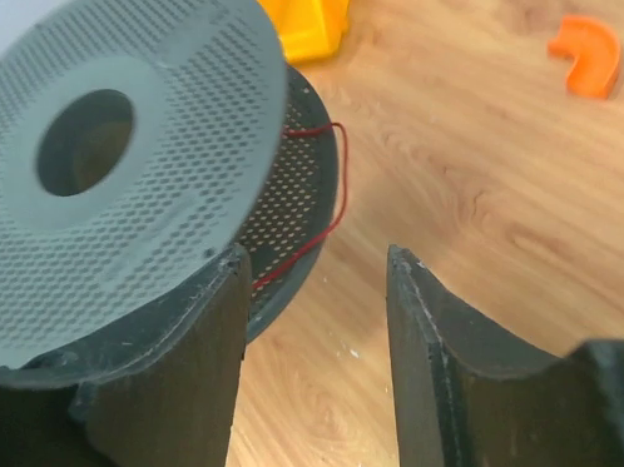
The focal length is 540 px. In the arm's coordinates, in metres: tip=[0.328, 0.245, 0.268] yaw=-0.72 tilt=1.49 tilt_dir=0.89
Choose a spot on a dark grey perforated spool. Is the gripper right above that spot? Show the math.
Dark grey perforated spool: at (290, 217)
Spot straight below the gripper: (494, 431)
Error right in the image ≈ -0.046 m
Error up in the image ≈ 0.063 m
Image right, in the arm's axes = (cos(yaw), sin(yaw)) = (cos(-0.72), sin(-0.72)) = (0.752, -0.659)
Image up, in the arm's axes = (-sin(yaw), cos(yaw)) = (0.659, 0.752)
Move = error right × image right + error up × image up = -0.046 × (0.752, -0.659) + 0.063 × (0.659, 0.752) = (0.007, 0.078) m
Goal = tip + move = (0.328, 0.245) + (0.007, 0.078) = (0.335, 0.323) m
Length of the move = √(0.007² + 0.078²) = 0.078 m
Lined up (within 0.02 m)? 0.078 ≥ 0.02, so no
